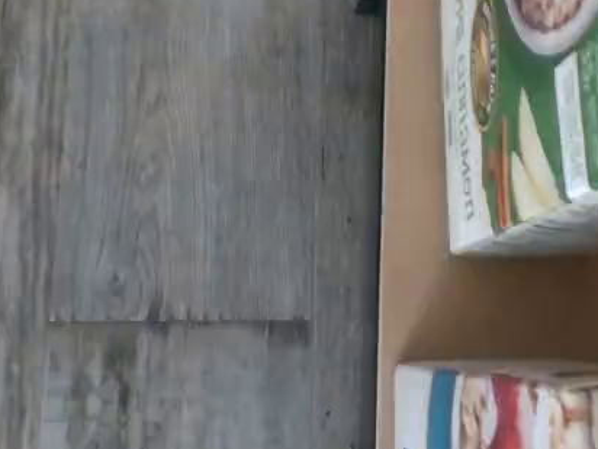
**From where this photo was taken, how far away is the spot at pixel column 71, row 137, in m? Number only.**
0.472

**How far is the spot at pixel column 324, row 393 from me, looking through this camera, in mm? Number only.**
453

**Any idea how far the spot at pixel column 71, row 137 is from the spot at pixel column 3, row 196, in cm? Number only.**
4.5

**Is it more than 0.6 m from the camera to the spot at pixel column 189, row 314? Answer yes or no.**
No.

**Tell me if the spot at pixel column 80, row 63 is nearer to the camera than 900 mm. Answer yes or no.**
Yes.

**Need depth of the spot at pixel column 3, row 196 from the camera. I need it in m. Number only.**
0.467

